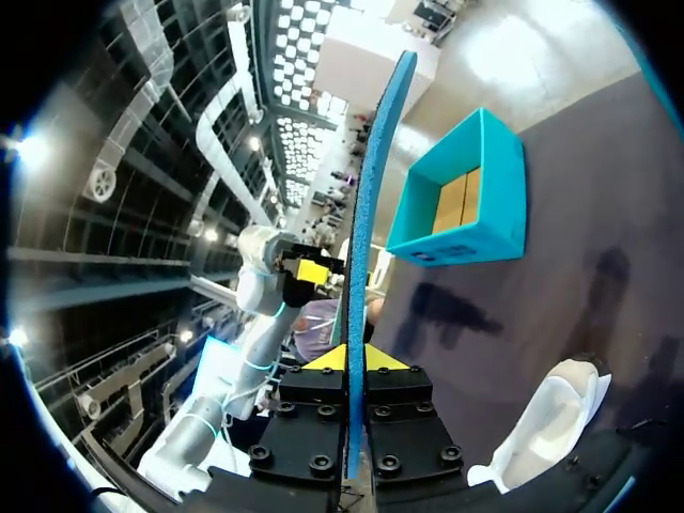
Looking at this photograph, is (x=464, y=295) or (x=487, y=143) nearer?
(x=487, y=143)

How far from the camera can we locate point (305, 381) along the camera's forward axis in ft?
0.251

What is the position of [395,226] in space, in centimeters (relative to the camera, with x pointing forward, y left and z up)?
(65.2, -11.4, 10.8)

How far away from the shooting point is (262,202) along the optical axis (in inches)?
310.93

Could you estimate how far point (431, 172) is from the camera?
64.9cm

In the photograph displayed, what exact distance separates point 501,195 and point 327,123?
8156mm

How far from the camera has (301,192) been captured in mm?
8043

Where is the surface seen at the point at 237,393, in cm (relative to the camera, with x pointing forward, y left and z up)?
(51.5, 35.3, -38.7)

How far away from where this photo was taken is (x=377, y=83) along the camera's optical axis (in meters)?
4.452

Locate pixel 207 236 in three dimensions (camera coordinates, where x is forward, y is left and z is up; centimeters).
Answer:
(640.2, 505.9, 88.7)

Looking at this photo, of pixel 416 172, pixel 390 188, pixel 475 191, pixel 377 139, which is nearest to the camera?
pixel 377 139

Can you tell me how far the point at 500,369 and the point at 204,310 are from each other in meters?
8.410

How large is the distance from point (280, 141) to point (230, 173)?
249.4cm

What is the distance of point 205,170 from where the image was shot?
5258 mm

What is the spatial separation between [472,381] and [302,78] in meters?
8.064

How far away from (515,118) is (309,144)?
7.389 meters

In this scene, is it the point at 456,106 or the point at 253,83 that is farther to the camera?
the point at 253,83

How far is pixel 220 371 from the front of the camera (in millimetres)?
1704

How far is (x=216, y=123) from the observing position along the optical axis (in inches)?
187.09

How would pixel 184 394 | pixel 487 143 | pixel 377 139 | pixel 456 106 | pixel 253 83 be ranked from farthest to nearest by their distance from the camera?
pixel 253 83 > pixel 184 394 > pixel 456 106 > pixel 487 143 > pixel 377 139

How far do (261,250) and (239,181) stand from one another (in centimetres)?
769.0

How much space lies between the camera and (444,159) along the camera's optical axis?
565 mm
